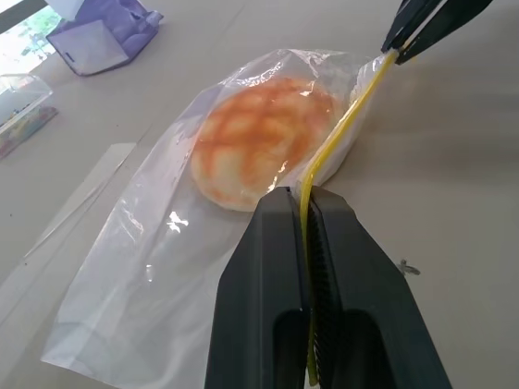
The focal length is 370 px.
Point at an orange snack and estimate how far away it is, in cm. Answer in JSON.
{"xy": [271, 126], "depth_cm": 18.9}
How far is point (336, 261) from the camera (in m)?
0.07
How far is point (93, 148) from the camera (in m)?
0.32
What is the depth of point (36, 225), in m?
0.27
